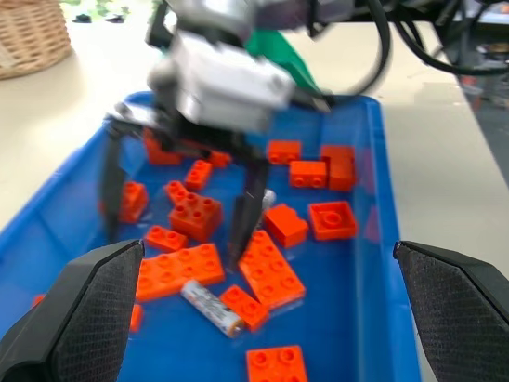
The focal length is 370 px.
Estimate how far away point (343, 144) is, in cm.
33.2
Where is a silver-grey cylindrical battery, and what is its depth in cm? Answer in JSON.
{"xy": [195, 293], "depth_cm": 23.6}
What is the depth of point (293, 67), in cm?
34.1
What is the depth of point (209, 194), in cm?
31.9
